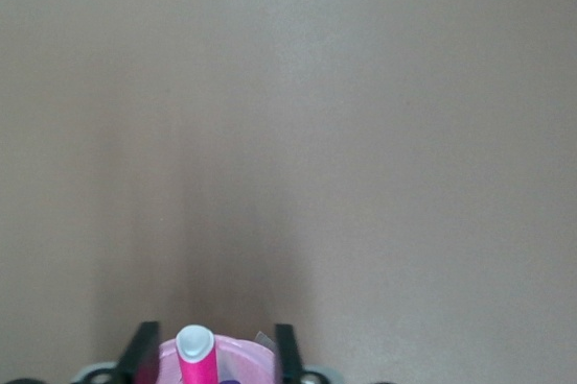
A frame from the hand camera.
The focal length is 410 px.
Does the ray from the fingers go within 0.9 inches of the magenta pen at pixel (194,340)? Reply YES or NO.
YES
